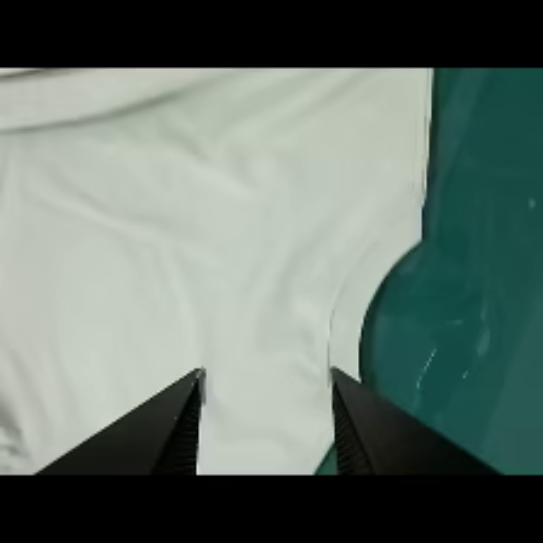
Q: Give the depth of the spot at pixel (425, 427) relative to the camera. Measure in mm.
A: That's 128 millimetres.
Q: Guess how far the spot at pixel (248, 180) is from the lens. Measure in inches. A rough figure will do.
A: The camera is 17 inches from the spot at pixel (248, 180).
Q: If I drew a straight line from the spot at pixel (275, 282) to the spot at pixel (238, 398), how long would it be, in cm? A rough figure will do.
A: Around 10 centimetres, point to point.
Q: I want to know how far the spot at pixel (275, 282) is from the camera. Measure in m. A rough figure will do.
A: Approximately 0.43 metres.
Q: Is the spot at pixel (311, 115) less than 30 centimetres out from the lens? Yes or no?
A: no
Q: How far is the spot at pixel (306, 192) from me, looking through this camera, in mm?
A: I'd estimate 418 millimetres.
